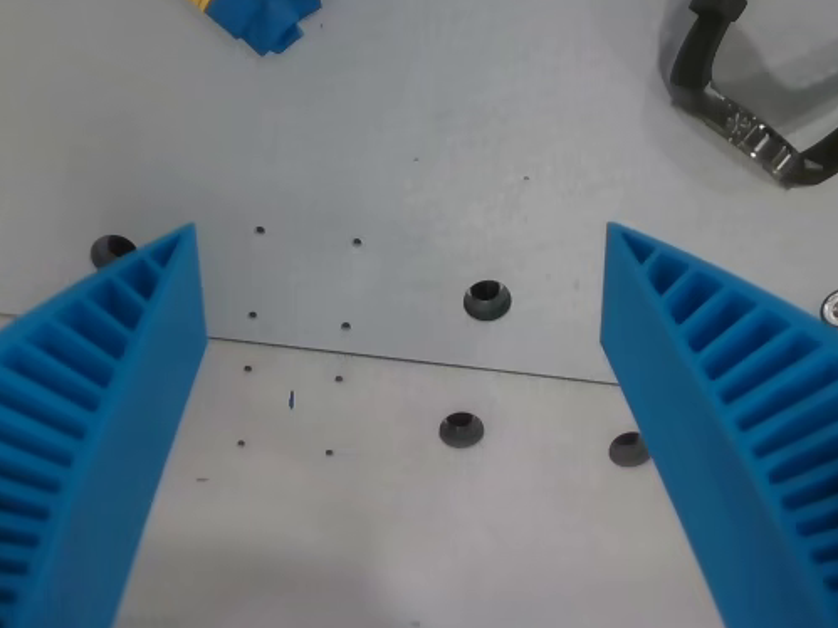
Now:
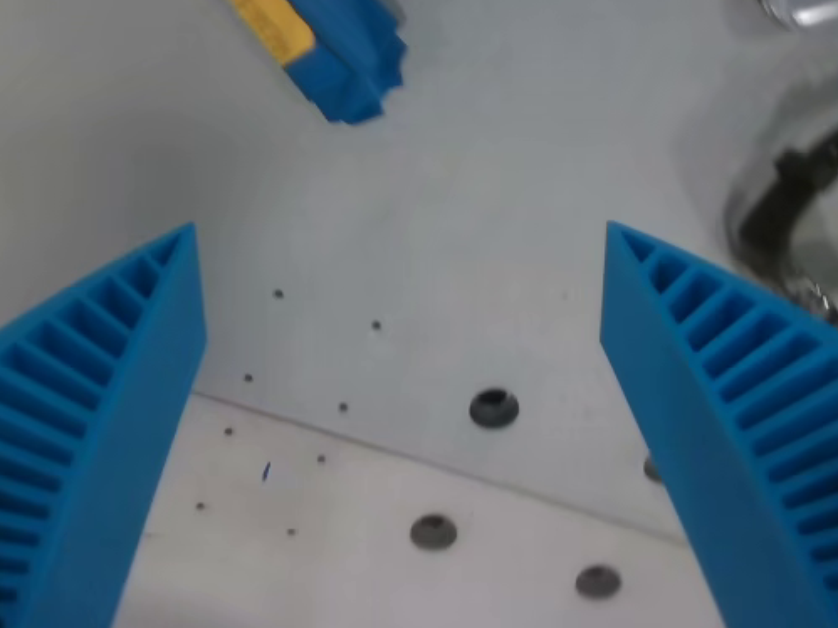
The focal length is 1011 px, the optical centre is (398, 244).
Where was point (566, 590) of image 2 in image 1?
[601, 463]
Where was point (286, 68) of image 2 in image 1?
[207, 11]
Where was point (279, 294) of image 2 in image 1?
[260, 230]
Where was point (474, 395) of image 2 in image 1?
[465, 291]
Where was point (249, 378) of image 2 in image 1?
[253, 315]
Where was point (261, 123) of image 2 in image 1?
[205, 71]
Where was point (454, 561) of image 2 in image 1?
[487, 456]
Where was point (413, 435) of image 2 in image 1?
[418, 341]
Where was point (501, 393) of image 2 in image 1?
[491, 285]
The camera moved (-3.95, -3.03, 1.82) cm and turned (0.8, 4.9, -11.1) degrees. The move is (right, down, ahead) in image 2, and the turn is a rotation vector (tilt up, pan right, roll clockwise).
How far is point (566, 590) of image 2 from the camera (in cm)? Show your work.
Same point in image 1: (601, 463)
Lens distortion: small
With the camera's turn undone = (601, 463) rotated by (-0.8, -4.9, 11.1) degrees = (467, 502)
Disparity in x = 467 - 566 = -99 px
Pixels from centre = 467 - 398 = 69 px
Depth = (focal length * move right - pixels from centre * move ahead) / disparity = (1011 * (-3.95) - 69 * 1.82) / (-99) = (-3993.45 - 125.58) / (-99) = -4119.03 / (-99) = 41.6 cm
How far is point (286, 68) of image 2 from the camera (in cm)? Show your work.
Same point in image 1: (207, 11)
Lens distortion: small
With the camera's turn undone = (207, 11) rotated by (-0.8, -4.9, 11.1) degrees = (165, -20)
Disparity in x = 165 - 286 = -121 px
Pixels from centre = 165 - 398 = -233 px
Depth = (focal length * move right - pixels from centre * move ahead) / disparity = (1011 * (-3.95) - (-233) * 1.82) / (-121) = (-3993.45 - (-424.06)) / (-121) = -3569.39 / (-121) = 29.5 cm
